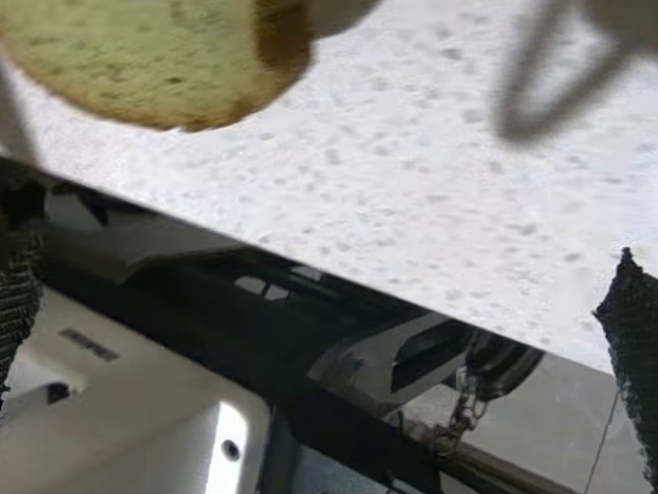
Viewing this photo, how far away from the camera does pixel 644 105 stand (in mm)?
163

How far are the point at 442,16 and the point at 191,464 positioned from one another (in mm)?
261

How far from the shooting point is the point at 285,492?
36.8 cm

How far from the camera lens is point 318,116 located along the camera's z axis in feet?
0.681

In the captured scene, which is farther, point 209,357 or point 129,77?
point 209,357

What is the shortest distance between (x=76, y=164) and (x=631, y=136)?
0.625 ft

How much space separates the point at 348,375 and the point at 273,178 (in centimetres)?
25.5

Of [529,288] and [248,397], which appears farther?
[248,397]

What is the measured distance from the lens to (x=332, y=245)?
0.232m

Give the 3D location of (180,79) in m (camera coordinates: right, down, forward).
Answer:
(-0.032, -0.035, 0.168)

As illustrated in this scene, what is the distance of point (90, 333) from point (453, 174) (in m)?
0.274

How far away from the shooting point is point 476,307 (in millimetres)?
215

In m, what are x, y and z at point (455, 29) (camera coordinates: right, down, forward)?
(0.026, -0.046, 0.175)

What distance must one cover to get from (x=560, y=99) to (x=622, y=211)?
0.028m

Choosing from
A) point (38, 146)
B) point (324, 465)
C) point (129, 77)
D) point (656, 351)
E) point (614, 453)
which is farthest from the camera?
point (614, 453)

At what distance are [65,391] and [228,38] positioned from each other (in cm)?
27.4

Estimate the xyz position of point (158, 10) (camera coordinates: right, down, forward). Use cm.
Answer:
(-3.5, -4.7, 15.9)

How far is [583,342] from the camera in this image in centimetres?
20.3

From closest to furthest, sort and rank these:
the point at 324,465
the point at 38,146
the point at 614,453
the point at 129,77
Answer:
1. the point at 129,77
2. the point at 38,146
3. the point at 324,465
4. the point at 614,453

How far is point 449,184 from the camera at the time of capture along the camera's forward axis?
0.648ft

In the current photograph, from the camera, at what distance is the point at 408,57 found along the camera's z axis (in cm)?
18.4

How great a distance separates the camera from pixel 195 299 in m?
0.480

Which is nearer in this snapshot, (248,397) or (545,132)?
(545,132)
